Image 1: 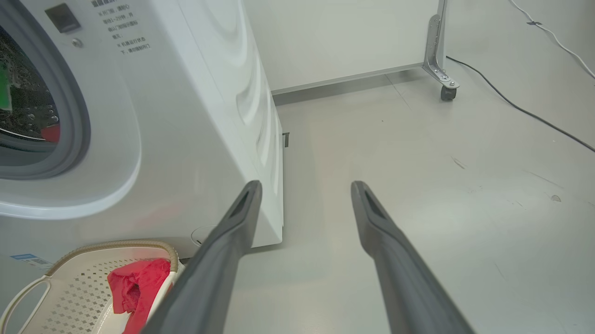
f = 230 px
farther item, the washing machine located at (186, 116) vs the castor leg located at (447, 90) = castor leg
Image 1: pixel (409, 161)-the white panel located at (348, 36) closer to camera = pixel (409, 161)
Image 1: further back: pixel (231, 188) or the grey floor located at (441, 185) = grey floor located at (441, 185)
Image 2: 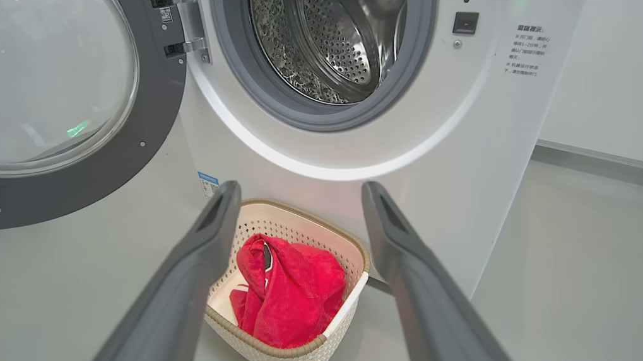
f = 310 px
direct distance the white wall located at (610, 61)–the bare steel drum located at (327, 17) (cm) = 63.8
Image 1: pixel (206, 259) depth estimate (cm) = 6.7
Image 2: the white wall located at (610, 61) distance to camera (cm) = 71.4
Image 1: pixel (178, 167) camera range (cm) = 29.4
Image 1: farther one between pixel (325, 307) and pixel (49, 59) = pixel (325, 307)
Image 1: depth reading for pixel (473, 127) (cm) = 63.2
